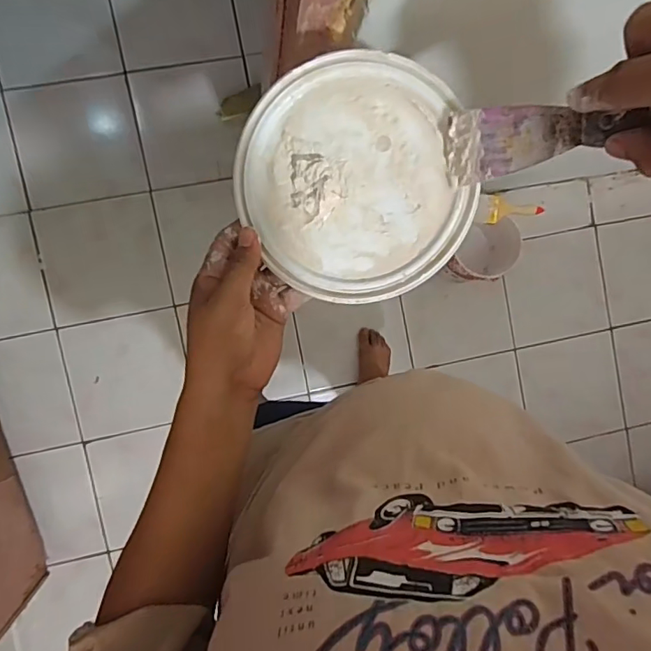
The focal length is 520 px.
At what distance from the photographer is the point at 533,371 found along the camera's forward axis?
1.524 m

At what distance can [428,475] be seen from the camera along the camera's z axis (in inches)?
13.76

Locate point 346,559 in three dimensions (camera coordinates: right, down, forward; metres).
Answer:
(0.011, 0.123, 0.269)

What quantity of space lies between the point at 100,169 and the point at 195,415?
47.11 inches

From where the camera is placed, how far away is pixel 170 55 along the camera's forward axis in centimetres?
140.1

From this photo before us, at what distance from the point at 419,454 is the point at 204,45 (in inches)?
55.70

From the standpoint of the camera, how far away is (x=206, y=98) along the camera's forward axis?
1.423 m

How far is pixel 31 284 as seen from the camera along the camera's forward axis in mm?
1328

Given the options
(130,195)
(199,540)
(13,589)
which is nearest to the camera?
(199,540)

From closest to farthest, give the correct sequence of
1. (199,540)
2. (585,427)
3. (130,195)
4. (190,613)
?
(190,613) → (199,540) → (130,195) → (585,427)

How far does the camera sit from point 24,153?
1346 mm

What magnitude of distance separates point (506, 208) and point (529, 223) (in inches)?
11.45

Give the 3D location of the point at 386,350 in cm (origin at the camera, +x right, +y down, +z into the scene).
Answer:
(17.0, 7.4, 145.2)

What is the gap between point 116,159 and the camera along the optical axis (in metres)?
1.366

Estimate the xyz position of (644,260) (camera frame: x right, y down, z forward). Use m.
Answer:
(0.956, -0.191, 1.577)

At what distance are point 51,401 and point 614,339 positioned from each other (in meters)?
1.616

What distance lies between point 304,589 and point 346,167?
0.950 feet

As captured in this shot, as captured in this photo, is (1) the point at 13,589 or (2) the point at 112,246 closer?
(1) the point at 13,589

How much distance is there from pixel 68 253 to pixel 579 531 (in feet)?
4.487

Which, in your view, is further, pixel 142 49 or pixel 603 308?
pixel 603 308

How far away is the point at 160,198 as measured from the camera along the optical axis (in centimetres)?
137.3

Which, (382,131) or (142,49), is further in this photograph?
(142,49)

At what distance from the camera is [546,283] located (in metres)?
1.540
